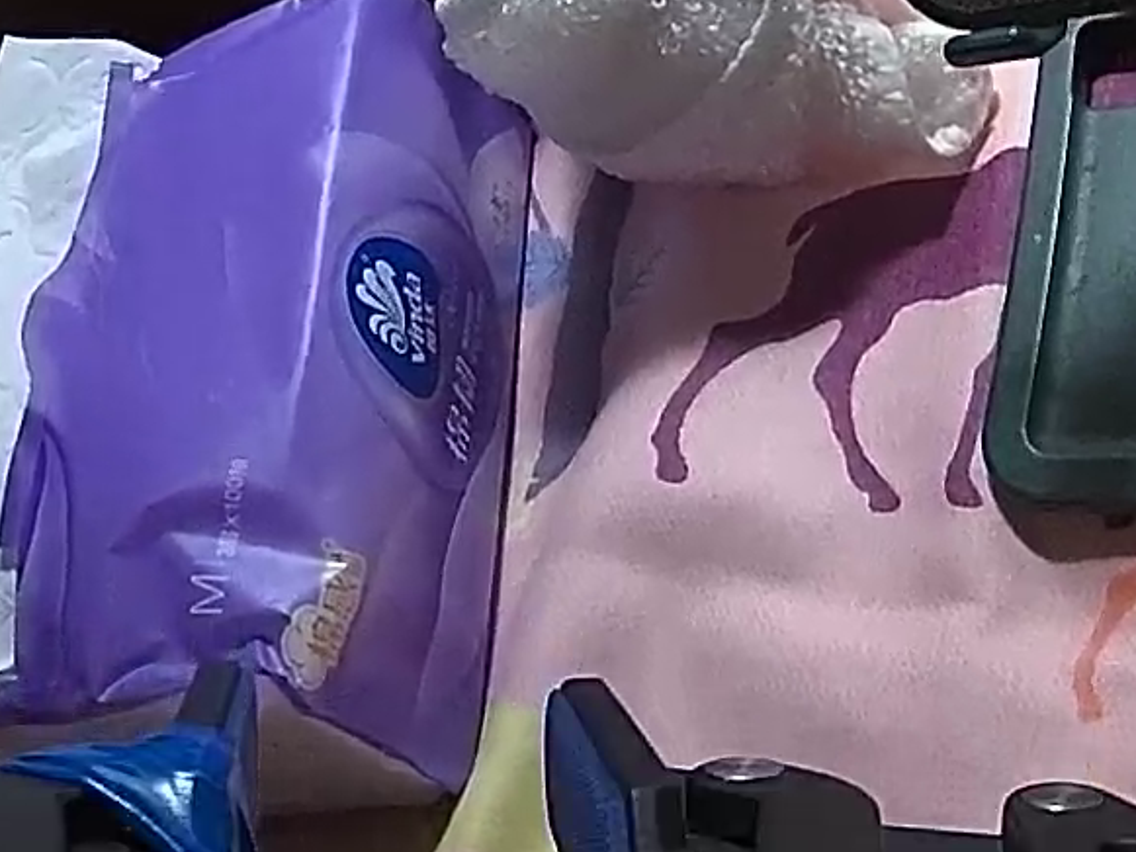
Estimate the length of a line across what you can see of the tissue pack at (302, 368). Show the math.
Real size ≈ 9.2 cm
Opposite edges: (25, 331), (511, 396)
Size in pixels = √((511 - 25)² + (396 - 331)²) = 490 px
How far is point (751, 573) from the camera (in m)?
0.23
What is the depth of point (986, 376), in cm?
21.9
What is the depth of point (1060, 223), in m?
0.22
